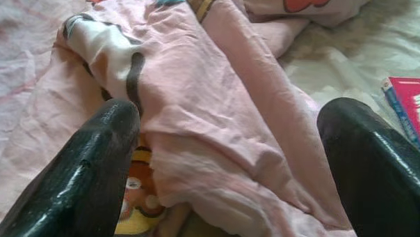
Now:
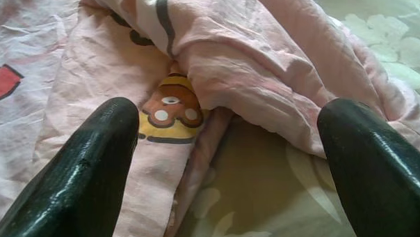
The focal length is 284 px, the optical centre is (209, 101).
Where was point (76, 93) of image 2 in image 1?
[31, 160]
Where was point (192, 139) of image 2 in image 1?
[149, 231]
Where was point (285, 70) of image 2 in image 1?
[254, 164]
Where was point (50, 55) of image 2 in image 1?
[13, 98]
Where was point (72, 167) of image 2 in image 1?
on the gripper
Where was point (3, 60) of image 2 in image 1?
out of view
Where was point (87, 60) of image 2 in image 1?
[48, 120]
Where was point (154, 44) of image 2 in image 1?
hidden
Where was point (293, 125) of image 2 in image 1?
[255, 226]
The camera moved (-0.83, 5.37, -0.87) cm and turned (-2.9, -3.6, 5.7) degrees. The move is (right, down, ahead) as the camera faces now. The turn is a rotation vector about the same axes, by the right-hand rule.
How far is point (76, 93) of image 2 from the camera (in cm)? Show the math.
Match in image 1: (31, 160)
Lens distortion: small
Corrected for the turn = (31, 160) rotated by (2.9, 3.6, -5.7) degrees = (62, 159)
Disparity in y = 159 - 93 = 66 px
Pixels from centre = 159 - 101 = 58 px
Depth = (focal length * move down - pixels from centre * move ahead) / disparity = (284 * 5.37 - 58 * (-0.87)) / 66 = (1525.08 - (-50.46)) / 66 = 1575.54 / 66 = 23.9 cm
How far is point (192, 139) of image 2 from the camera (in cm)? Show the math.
Match in image 1: (149, 231)
Lens distortion: small
Corrected for the turn = (149, 231) rotated by (2.9, 3.6, -5.7) degrees = (181, 217)
Disparity in y = 217 - 139 = 78 px
Pixels from centre = 217 - 101 = 116 px
Depth = (focal length * move down - pixels from centre * move ahead) / disparity = (284 * 5.37 - 116 * (-0.87)) / 78 = (1525.08 - (-100.92)) / 78 = 1626 / 78 = 20.8 cm
